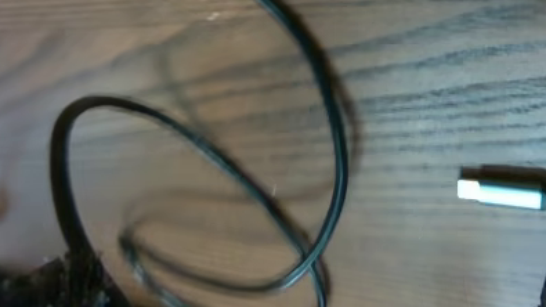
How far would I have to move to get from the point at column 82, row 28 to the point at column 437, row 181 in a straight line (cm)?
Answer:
16.1 centimeters
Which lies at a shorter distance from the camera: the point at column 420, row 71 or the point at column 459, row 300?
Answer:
the point at column 420, row 71
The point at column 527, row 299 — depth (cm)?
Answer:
18.2 centimeters
